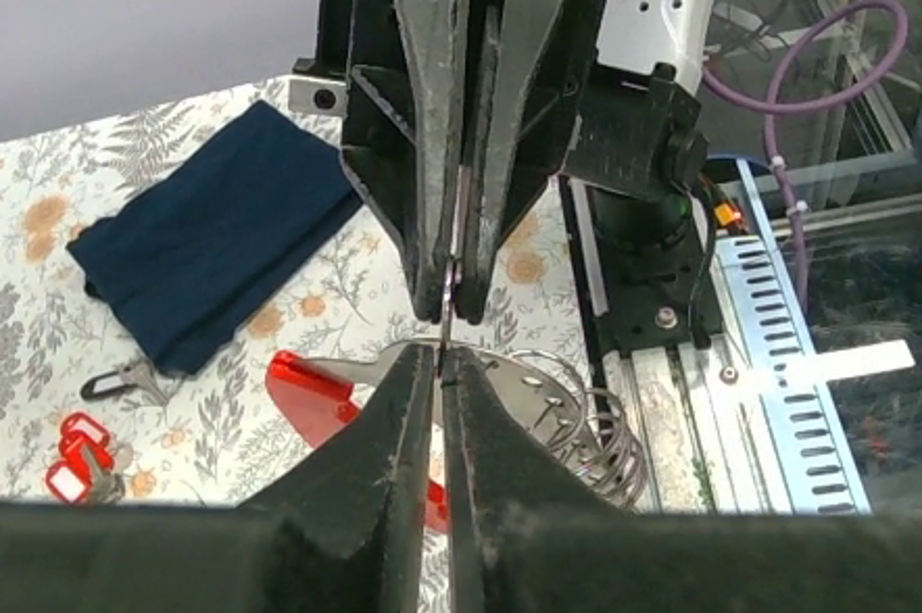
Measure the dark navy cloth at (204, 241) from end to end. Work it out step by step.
Physical span ≈ 21.5 cm
Edges: (119, 320), (316, 140)
Span in the image = √((316 - 119)² + (320 - 140)²) = 267 px
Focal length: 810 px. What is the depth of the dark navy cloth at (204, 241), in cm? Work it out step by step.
Depth = focal length × physical span / span in the image = 810 × 21.5 / 267 = 65.2 cm
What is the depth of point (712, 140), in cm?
61.9
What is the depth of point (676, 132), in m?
0.46
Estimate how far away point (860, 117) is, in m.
0.60
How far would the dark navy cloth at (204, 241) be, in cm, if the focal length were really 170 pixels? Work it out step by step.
Depth = focal length × physical span / span in the image = 170 × 21.5 / 267 = 13.7 cm
